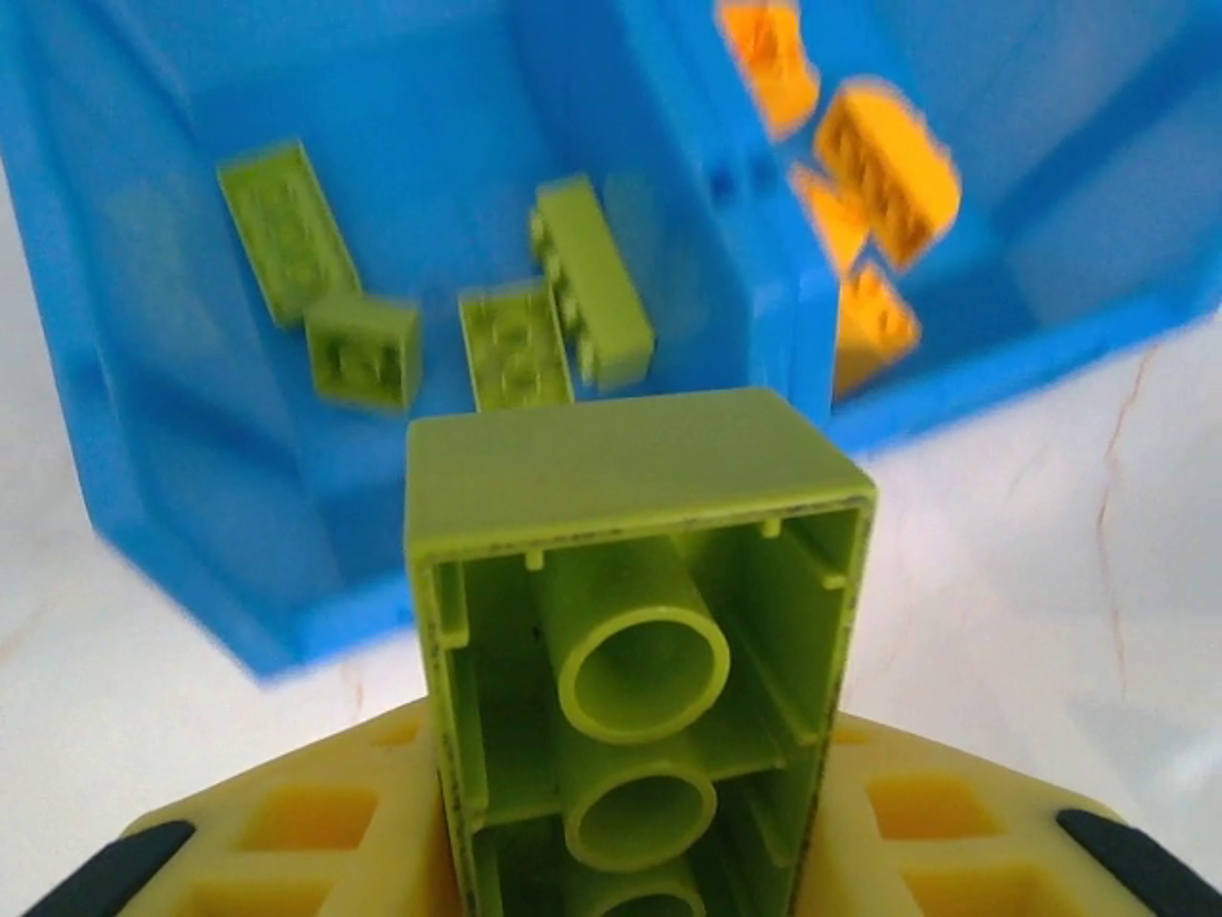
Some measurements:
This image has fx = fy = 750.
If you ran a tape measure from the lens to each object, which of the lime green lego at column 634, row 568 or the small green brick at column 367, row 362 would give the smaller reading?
The lime green lego
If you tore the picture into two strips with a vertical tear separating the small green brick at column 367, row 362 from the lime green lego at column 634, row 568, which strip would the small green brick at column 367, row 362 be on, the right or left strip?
Left
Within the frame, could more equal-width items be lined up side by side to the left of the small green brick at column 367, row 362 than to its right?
No
